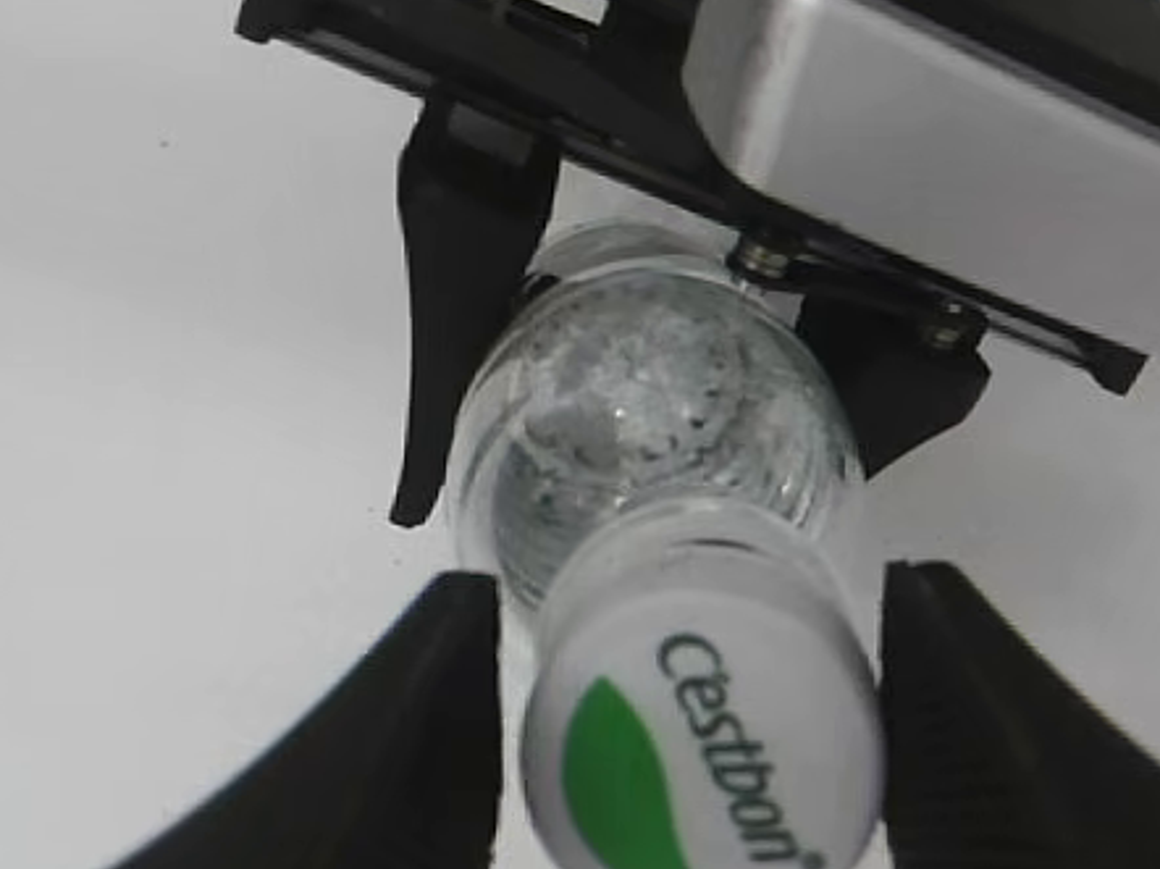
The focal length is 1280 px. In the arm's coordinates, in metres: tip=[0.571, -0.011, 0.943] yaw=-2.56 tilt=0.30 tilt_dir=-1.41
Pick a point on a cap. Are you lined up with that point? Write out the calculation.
Cap: pixel (699, 781)
Spot straight below the gripper: (697, 665)
Error right in the image ~ -0.002 m
Error up in the image ~ -0.005 m
Image right, in the arm's axes = (cos(yaw), sin(yaw)) = (cos(-2.56), sin(-2.56)) = (-0.836, -0.549)
Image up, in the arm's axes = (-sin(yaw), cos(yaw)) = (0.549, -0.836)
Move = error right * image right + error up * image up = -0.002 * (-0.836, -0.549) + (-0.005) * (0.549, -0.836) = (-0.001, 0.005) m
Target = tip + move = (0.571, -0.011) + (-0.001, 0.005) = (0.570, -0.006) m
Distance to move = sqrt((-0.001)**2 + 0.005**2) = 0.005 m
Lined up (within 0.02 m)? 0.005 < 0.02, so yes
